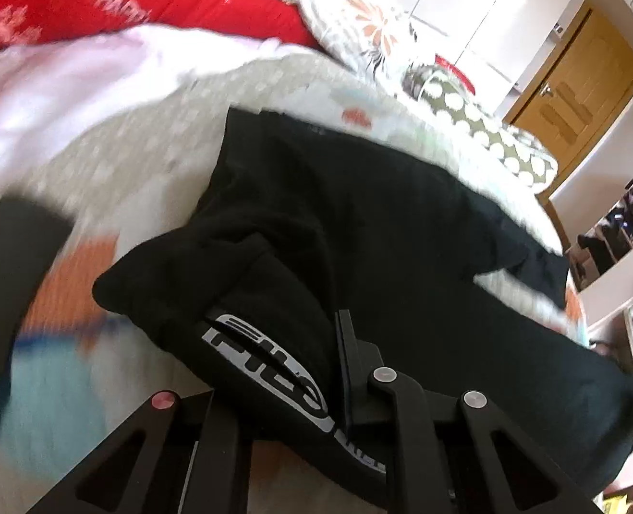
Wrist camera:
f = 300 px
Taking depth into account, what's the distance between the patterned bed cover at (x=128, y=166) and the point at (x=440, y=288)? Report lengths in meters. About 0.264 meters.
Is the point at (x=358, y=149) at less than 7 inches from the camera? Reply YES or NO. NO.
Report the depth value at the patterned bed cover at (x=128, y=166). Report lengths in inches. About 7.8 inches.
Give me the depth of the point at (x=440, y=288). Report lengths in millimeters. About 208 millimeters.
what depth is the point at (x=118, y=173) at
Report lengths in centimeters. About 19.0 centimeters.
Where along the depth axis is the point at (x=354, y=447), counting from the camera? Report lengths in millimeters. About 67 millimeters.
